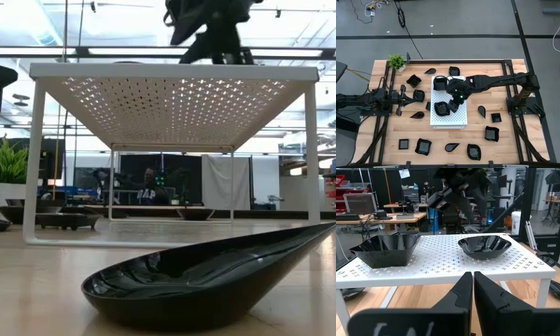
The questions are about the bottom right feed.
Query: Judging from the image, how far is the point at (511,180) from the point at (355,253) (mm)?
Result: About 4096 mm, straight-line.
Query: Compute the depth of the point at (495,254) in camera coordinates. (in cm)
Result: Its depth is about 23.8 cm.
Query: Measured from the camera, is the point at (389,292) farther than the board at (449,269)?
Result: yes
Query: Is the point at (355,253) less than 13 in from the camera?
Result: yes
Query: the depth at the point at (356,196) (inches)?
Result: 112.6 in from the camera.
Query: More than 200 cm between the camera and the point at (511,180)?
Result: yes
